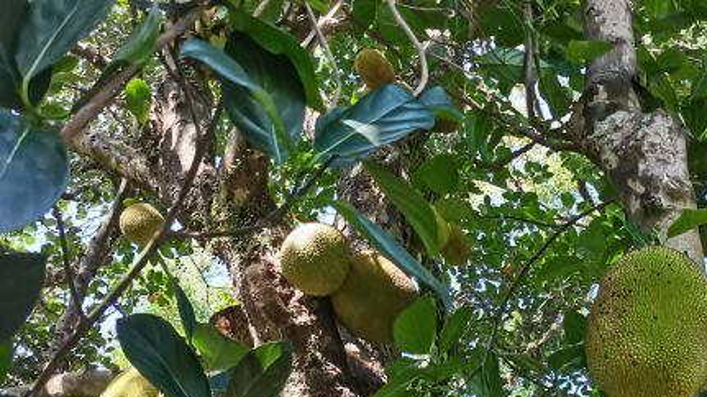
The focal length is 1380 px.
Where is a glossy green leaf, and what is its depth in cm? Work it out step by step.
Location: (369, 123)
Edges: (314, 145), (425, 105)
Size in the image = sqrt((425 - 314)**2 + (145 - 105)**2) = 118 px
Physical size ~ 15.2 cm
Depth = focal length * physical size / size in the image = 1380 * 15.2 / 118 = 177.8 cm
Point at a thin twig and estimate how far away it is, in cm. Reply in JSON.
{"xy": [135, 268], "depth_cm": 173.0}
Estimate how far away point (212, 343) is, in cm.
227.8
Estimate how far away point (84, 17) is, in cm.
149.7
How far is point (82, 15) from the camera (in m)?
1.497
